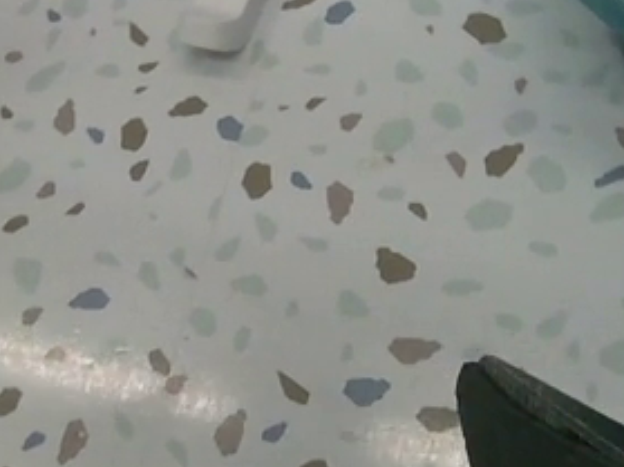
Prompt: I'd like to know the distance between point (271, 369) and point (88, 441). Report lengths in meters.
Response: 0.088 meters

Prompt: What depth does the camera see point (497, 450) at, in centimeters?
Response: 13.4 centimeters

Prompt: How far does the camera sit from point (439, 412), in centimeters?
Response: 36.4 centimeters

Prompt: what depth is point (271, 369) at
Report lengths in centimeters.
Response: 38.0 centimeters

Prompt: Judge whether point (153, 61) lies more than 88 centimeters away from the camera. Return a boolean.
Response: false

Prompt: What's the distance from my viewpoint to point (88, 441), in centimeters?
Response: 37.8 centimeters

